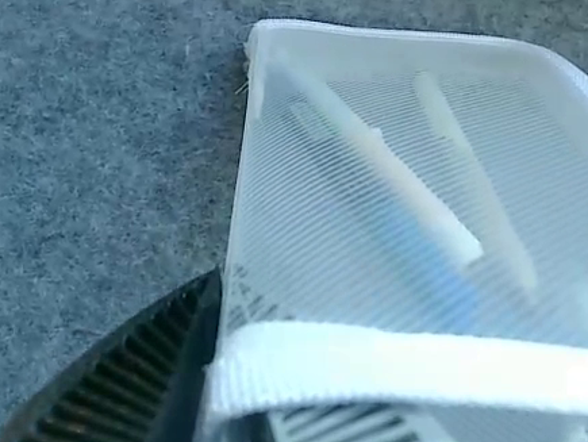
pixel column 127, row 415 camera depth	0.093m
less depth (pixel column 454, row 223 vs pixel column 344, row 383)	Pixel column 344, row 383
pixel column 291, row 383 depth value	0.098m
pixel column 137, row 152 range from camera	0.258m
distance between pixel column 454, row 223 and pixel column 127, row 415	0.178m
Distance (pixel column 83, row 189, pixel column 137, row 152)	0.028m
depth reading for pixel column 83, row 189	0.254m
